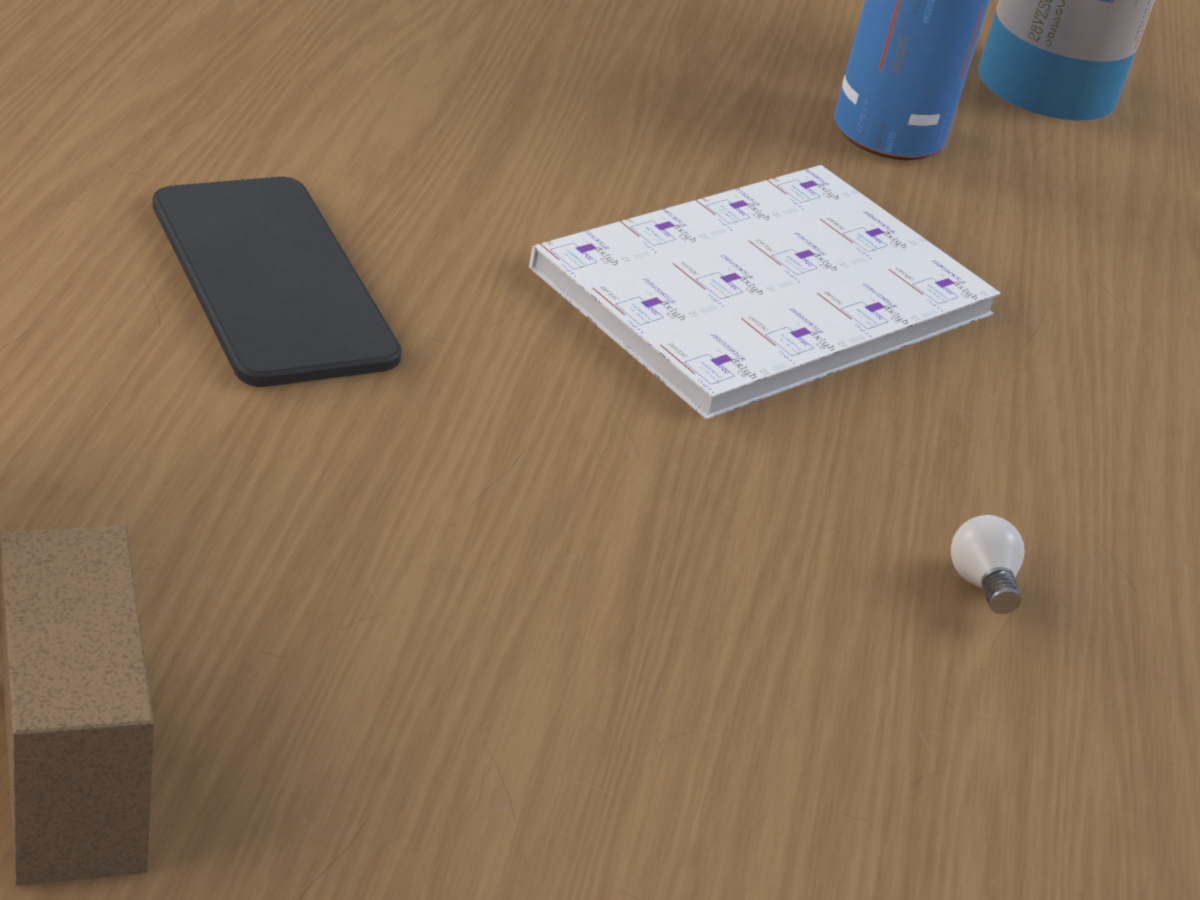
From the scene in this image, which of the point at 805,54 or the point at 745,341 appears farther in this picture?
the point at 805,54

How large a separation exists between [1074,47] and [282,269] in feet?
1.702

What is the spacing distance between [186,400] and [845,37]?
0.566 m

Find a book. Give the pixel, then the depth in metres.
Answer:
(761,287), 0.973 metres

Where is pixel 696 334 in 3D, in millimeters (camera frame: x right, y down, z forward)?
(45, -54, 931)

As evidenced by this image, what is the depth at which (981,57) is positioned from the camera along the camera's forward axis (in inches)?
48.77

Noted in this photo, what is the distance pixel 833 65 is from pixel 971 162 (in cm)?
12.1

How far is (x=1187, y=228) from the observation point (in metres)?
1.123

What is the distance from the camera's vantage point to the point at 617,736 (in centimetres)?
73.7

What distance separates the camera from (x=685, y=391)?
912mm

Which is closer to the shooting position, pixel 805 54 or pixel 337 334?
pixel 337 334

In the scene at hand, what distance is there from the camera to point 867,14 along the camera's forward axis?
109.8 cm

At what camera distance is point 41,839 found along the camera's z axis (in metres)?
0.629

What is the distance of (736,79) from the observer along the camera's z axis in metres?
1.175

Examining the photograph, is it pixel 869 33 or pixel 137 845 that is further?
pixel 869 33

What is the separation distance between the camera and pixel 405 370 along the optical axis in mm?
894

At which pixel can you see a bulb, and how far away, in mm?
(990, 559), 820 mm

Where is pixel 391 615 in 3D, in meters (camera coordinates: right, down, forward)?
(-0.080, 0.064, 0.768)

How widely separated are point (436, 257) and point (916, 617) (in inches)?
12.02
